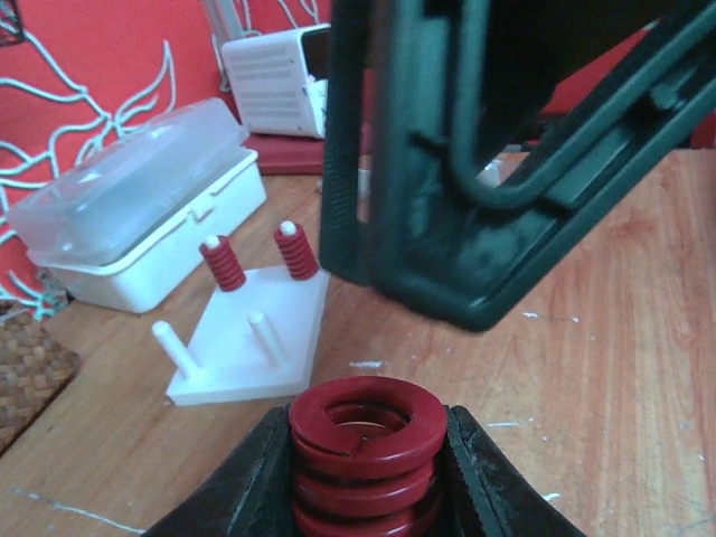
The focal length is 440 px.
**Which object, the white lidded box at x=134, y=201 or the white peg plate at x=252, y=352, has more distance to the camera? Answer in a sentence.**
Seen from the camera, of the white lidded box at x=134, y=201 and the white peg plate at x=252, y=352 the further one is the white lidded box.

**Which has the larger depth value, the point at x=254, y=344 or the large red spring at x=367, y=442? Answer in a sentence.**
Checking the point at x=254, y=344 against the large red spring at x=367, y=442, the farther from the camera turns out to be the point at x=254, y=344.

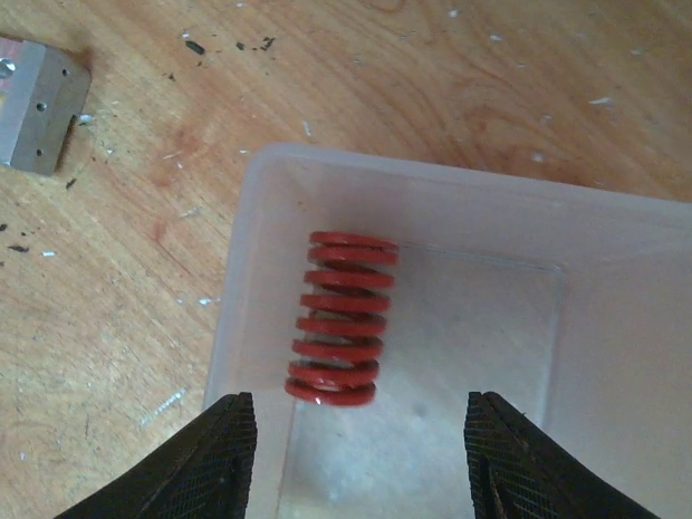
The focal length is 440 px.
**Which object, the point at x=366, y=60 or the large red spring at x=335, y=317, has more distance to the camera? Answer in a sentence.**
Seen from the camera, of the point at x=366, y=60 and the large red spring at x=335, y=317 the further one is the point at x=366, y=60.

